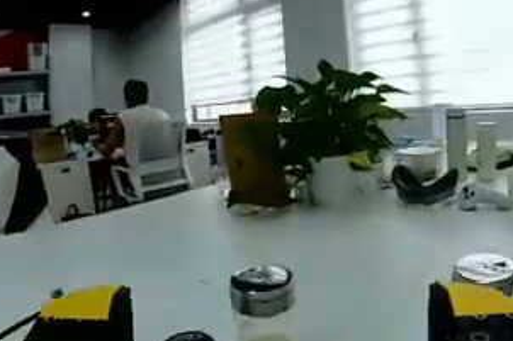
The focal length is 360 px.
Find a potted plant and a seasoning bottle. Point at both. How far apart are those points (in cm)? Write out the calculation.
Potted plant: at (333, 114), depth: about 85.9 cm
Seasoning bottle: at (262, 289), depth: about 25.6 cm
Difference across the image: about 21.2 cm
Depth difference = 85.9 - 25.6 = 60.3 cm
Straight-line distance = sqrt(difference across the image^2 + depth difference^2) = sqrt(21.2^2 + 60.3^2) = 63.9 cm
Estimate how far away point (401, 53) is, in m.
2.364
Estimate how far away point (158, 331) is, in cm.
36.8
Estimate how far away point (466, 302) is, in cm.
7.9
